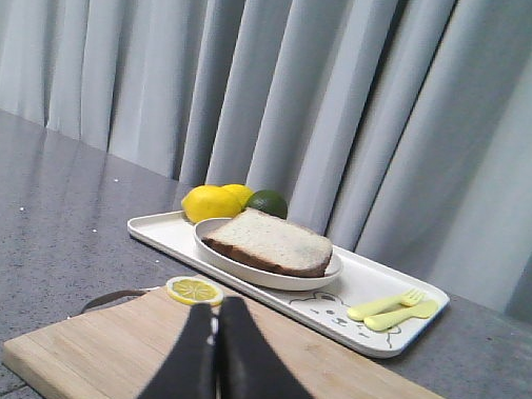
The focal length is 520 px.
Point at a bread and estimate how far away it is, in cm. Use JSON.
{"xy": [259, 240], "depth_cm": 62.5}
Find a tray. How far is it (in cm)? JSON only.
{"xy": [365, 280], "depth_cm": 69.9}
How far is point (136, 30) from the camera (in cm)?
110.2
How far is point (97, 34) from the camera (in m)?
1.120
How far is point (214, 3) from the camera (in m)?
0.947
